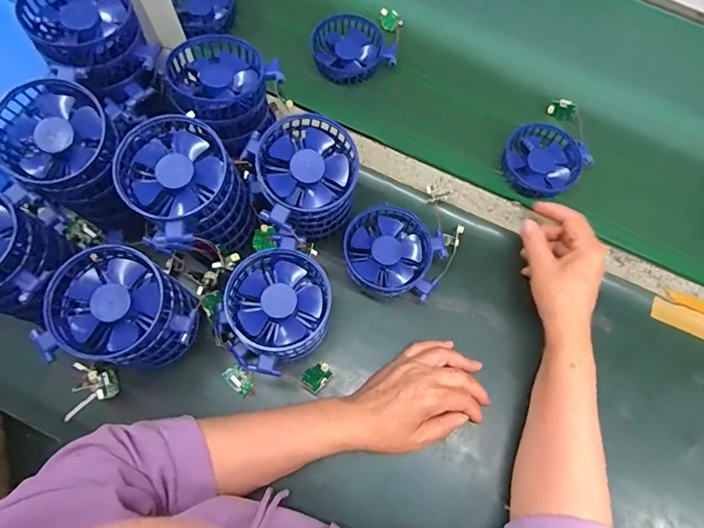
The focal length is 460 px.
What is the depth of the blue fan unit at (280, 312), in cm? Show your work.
Edges: (273, 248), (273, 376)
Actual size ≈ 12.6 cm
Size in the image = 376 - 248 = 128 px
Distance from the camera = focal length * actual size / size in the image = 460 * 12.6 / 128 = 45.3 cm
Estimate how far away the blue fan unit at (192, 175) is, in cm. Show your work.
Edges: (113, 184), (246, 184)
Actual size ≈ 12.6 cm
Size in the image = 246 - 113 = 133 px
Distance from the camera = focal length * actual size / size in the image = 460 * 12.6 / 133 = 43.6 cm
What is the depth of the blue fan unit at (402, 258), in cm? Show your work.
Edges: (343, 252), (447, 252)
Actual size ≈ 11.3 cm
Size in the image = 447 - 343 = 104 px
Distance from the camera = focal length * actual size / size in the image = 460 * 11.3 / 104 = 50.0 cm
